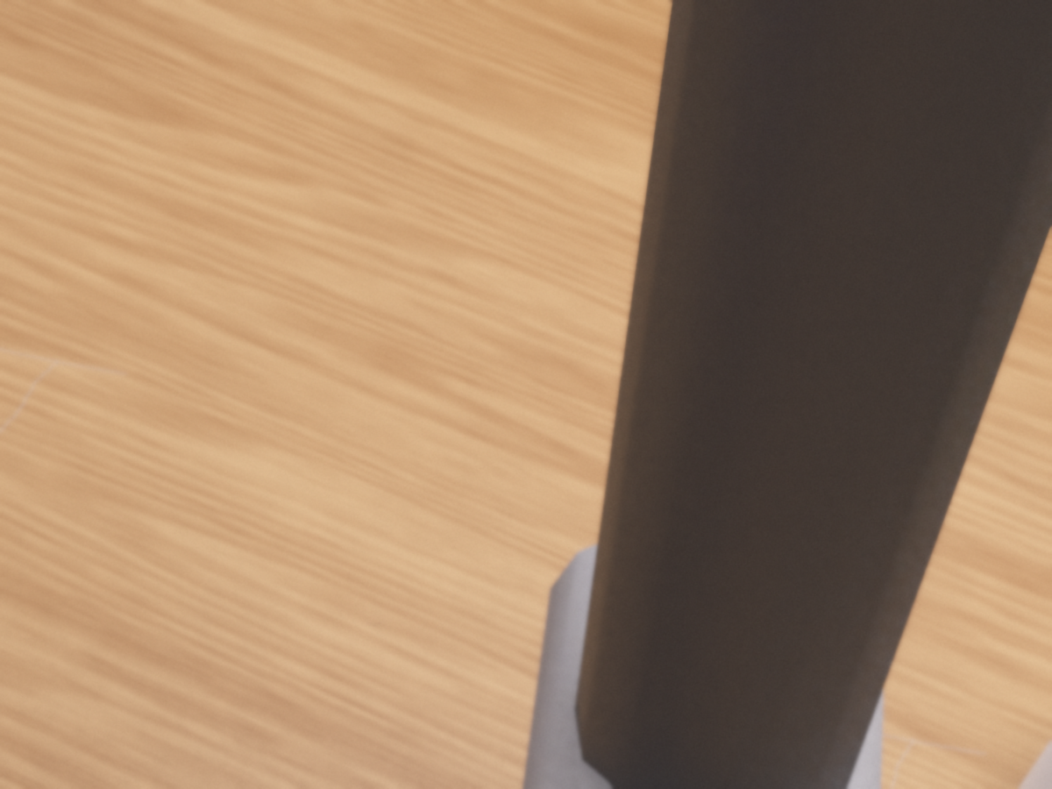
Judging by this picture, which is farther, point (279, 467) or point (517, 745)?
point (279, 467)

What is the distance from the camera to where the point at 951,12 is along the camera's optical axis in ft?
0.927

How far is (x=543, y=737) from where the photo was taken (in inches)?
20.17

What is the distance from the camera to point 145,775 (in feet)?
2.151

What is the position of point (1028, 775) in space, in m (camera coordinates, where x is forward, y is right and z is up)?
(0.658, 0.150, -0.113)

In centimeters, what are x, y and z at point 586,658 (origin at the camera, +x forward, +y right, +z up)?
(47.6, 1.3, -5.7)

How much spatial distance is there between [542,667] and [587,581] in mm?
25

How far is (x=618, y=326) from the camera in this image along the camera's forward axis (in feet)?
2.555

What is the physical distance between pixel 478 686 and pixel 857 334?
37.1 centimetres

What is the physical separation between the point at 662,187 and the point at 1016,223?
0.056m

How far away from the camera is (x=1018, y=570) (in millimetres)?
738

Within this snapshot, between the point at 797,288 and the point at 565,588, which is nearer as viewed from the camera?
the point at 797,288

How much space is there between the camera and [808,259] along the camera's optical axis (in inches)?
12.76

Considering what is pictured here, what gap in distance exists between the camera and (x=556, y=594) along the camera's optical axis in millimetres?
541

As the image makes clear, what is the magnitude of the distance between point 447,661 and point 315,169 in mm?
207

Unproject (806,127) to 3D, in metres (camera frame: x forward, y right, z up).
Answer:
(0.305, 0.039, 0.037)

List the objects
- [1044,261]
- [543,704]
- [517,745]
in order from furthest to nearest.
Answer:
1. [1044,261]
2. [517,745]
3. [543,704]

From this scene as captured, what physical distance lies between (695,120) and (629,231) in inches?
18.97

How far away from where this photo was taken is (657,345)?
14.50 inches

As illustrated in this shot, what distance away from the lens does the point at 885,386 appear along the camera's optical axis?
1.135 feet

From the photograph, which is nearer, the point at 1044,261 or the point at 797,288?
the point at 797,288

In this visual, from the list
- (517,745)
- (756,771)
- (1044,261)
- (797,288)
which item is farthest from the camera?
(1044,261)

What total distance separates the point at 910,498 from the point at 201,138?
0.480 metres
